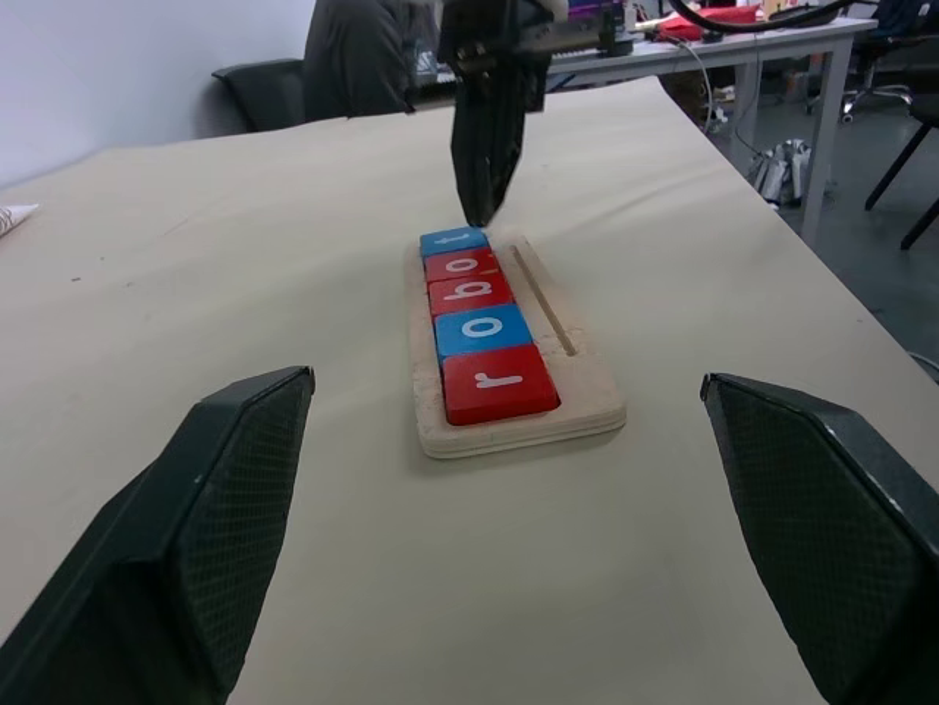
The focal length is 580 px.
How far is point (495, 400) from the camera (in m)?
0.192
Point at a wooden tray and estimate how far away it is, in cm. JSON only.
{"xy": [592, 407], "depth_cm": 19.1}
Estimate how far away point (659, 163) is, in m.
0.435
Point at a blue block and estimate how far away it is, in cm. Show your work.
Location: (496, 326)
Endpoints: (436, 340), (524, 320)
Span in pixels = sqrt((524 - 436)^2 + (340 - 320)^2) = 90 px
Physical span ≈ 3.6 cm
Distance from the camera = focal length * physical span / span in pixels = 580 * 3.6 / 90 = 23.2 cm
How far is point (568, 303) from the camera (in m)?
0.253
